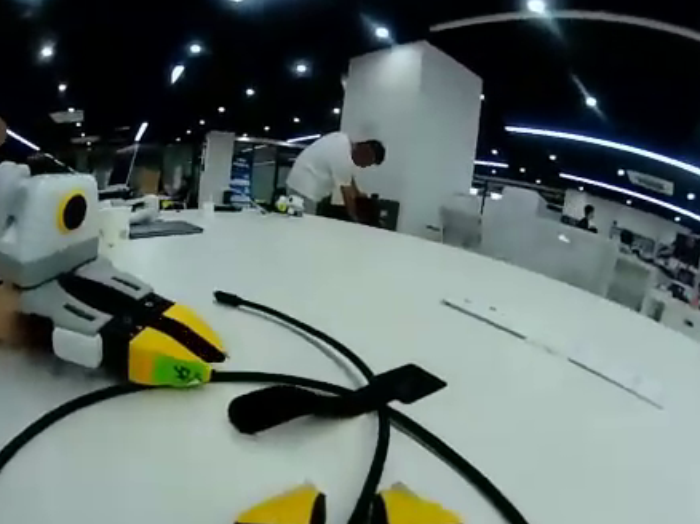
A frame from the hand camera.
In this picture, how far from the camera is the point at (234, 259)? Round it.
53 centimeters
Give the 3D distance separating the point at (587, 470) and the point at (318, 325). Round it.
25 centimeters
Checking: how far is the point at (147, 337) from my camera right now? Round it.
16 centimeters
